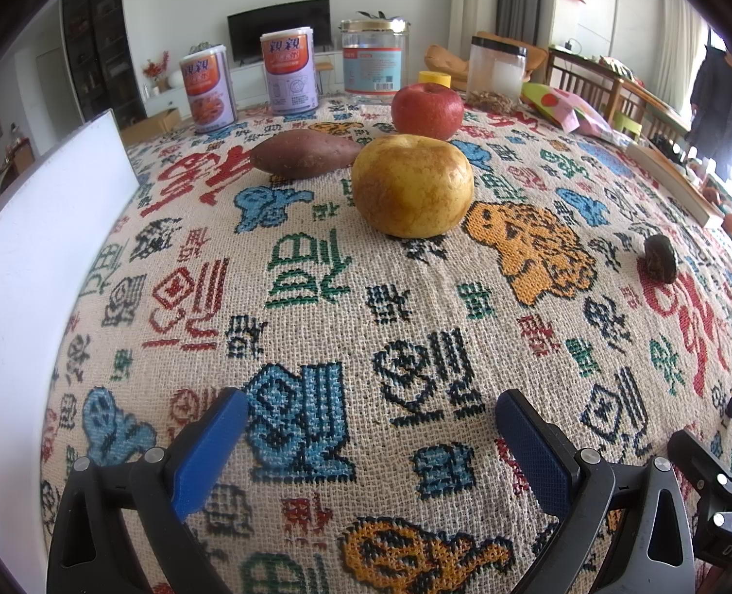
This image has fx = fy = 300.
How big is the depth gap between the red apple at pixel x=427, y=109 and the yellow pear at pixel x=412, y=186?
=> 8 cm more distance.
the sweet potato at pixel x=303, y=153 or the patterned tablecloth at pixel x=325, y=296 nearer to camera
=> That would be the patterned tablecloth.
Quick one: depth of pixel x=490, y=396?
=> It's roughly 11 cm from the lens.
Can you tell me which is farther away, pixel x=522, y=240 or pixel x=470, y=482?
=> Pixel x=522, y=240 is further.
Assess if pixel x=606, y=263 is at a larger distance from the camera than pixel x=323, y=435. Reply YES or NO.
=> YES
